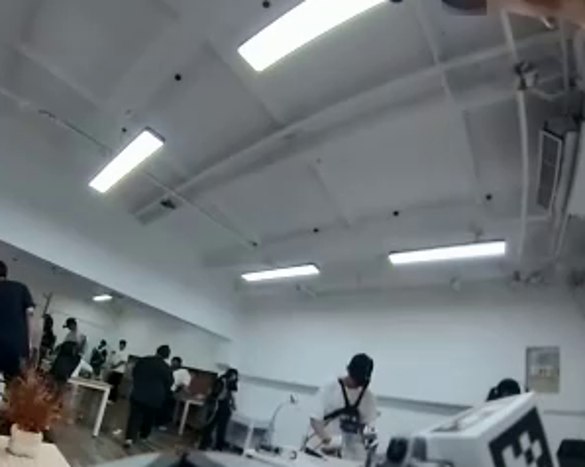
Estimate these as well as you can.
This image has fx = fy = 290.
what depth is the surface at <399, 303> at 4.787 m
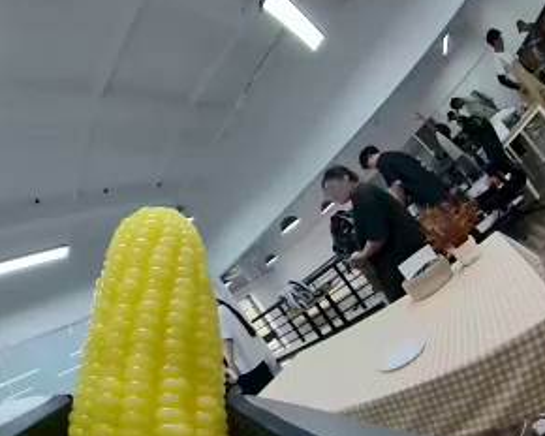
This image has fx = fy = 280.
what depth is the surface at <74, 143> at 2.611 m
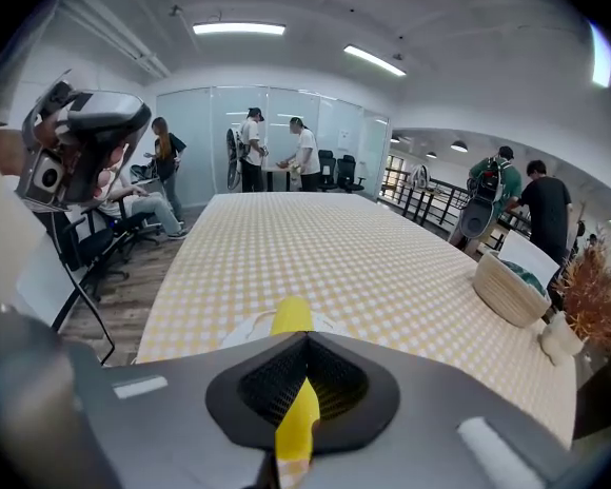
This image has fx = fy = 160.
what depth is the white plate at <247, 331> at 0.173 m
